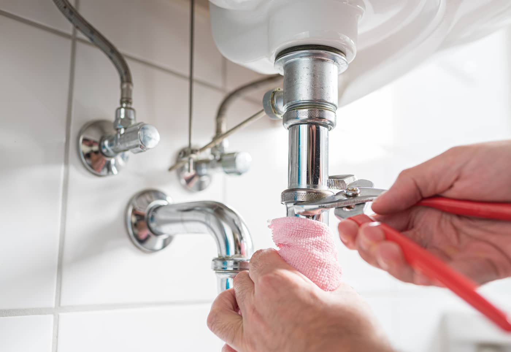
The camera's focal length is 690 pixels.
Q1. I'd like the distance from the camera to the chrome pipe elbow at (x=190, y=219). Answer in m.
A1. 0.641 meters.

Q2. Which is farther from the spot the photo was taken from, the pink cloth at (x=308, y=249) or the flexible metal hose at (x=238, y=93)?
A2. The flexible metal hose.

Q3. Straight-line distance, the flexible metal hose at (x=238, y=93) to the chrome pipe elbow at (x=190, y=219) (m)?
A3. 0.169 meters.

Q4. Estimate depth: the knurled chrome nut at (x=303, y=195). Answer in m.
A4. 0.547 meters.

